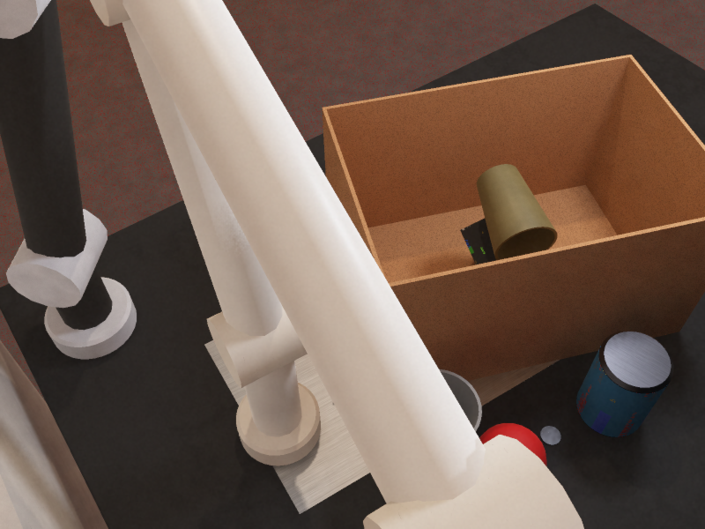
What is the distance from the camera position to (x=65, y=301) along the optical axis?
78.7 cm

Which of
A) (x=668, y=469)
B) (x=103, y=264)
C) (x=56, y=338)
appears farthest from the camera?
(x=103, y=264)

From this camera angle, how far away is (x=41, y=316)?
2.994ft

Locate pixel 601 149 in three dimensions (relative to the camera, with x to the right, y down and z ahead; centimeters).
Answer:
(33.5, -15.5, 97.5)

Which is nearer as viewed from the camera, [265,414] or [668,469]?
[265,414]

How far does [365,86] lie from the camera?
2.260 meters

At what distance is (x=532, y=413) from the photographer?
823 millimetres

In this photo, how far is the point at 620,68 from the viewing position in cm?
87.8

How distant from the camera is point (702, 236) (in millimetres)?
728

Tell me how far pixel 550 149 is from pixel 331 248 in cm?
68.0

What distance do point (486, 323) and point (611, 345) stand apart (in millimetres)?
129

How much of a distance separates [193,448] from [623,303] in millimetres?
499

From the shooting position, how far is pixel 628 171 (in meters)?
0.919

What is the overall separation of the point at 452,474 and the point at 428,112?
0.606 m

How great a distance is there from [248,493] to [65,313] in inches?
11.58

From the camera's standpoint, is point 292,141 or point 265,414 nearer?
point 292,141

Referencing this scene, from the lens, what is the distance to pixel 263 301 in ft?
1.993

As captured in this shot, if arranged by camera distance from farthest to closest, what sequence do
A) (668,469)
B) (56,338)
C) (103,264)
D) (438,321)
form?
1. (103,264)
2. (56,338)
3. (668,469)
4. (438,321)

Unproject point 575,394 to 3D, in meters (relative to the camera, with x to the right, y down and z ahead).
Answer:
(0.257, 0.150, 0.837)

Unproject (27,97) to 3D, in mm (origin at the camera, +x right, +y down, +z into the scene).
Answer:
(-260, -134, 580)

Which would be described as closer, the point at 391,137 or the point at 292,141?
the point at 292,141

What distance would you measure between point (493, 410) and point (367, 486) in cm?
16.8

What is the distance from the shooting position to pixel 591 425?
0.802 meters
